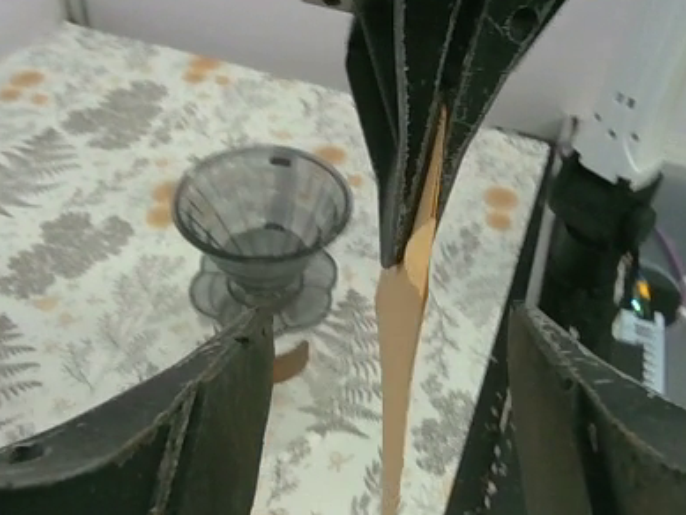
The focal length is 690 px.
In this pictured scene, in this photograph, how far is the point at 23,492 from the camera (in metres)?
0.052

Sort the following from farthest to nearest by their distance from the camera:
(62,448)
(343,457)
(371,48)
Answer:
(343,457)
(371,48)
(62,448)

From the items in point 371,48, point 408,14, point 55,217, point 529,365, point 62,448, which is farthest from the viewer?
point 55,217

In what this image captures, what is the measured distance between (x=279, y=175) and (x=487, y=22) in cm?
28.9

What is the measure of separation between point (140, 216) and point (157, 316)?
0.140 m

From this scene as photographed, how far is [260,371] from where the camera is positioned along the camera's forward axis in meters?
0.137

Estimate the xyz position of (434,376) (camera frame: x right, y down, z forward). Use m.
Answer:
(0.078, 0.100, 0.583)

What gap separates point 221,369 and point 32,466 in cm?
4.1

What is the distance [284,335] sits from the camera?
0.443 metres

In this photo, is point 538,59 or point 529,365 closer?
point 529,365

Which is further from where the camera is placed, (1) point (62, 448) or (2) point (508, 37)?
(2) point (508, 37)

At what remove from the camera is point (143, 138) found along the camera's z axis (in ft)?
2.658

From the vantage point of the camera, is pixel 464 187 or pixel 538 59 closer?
pixel 464 187

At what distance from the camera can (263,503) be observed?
49.8 cm

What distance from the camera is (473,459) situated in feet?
1.733

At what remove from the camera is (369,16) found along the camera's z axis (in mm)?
211

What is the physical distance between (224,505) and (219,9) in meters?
0.942

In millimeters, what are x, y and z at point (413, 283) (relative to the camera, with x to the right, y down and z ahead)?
(20, 7, 196)

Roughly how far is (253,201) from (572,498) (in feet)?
1.245

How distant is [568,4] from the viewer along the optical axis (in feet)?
2.595

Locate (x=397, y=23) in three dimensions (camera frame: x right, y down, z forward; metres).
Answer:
(0.014, -0.061, 0.179)

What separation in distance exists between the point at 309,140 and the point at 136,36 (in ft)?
1.282

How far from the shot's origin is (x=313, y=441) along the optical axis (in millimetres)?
535
